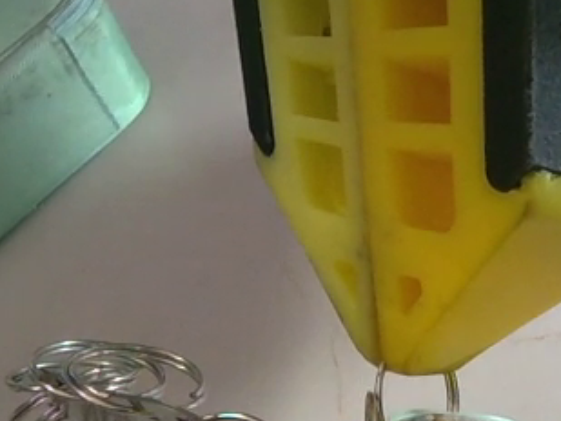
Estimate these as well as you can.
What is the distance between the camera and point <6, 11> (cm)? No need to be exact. ~42 cm
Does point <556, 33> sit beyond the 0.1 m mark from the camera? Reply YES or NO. NO
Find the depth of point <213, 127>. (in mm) ~447 mm
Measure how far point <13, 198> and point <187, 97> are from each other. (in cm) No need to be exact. ~12 cm
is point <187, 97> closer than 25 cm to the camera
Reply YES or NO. NO
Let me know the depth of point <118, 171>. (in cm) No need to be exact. ~44 cm
